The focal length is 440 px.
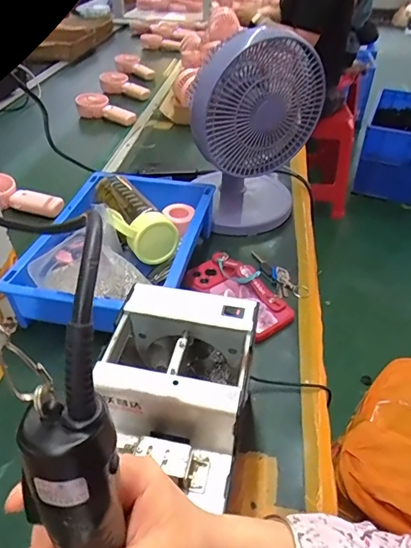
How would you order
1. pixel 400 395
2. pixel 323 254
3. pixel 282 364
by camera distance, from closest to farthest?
pixel 282 364
pixel 400 395
pixel 323 254

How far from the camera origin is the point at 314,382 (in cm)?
51.7

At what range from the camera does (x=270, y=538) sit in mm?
296

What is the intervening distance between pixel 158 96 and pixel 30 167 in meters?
0.415

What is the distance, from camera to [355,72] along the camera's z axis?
2.146 m

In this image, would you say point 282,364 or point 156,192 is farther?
point 156,192

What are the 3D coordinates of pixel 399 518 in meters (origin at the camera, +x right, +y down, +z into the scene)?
(0.260, 0.328, 0.587)

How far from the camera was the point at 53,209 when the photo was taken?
2.590 feet

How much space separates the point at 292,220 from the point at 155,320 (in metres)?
0.425

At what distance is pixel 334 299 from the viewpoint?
165.0 cm

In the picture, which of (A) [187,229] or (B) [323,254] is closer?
(A) [187,229]

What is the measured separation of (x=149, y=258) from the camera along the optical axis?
0.599 m

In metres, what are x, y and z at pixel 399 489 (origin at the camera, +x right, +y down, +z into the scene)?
(0.269, 0.298, 0.604)

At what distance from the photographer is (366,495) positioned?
604 mm

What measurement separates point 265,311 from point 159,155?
61.5 centimetres

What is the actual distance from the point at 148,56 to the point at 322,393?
5.060ft

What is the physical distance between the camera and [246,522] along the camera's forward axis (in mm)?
302

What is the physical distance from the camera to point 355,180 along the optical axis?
213.7 cm

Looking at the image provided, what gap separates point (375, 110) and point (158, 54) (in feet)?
4.075

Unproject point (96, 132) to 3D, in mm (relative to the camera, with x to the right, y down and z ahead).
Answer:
(-285, -371, 1147)

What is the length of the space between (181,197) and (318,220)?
1404 millimetres

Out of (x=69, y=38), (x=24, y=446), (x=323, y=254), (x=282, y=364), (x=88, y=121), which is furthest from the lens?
(x=323, y=254)

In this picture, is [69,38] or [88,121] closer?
[88,121]
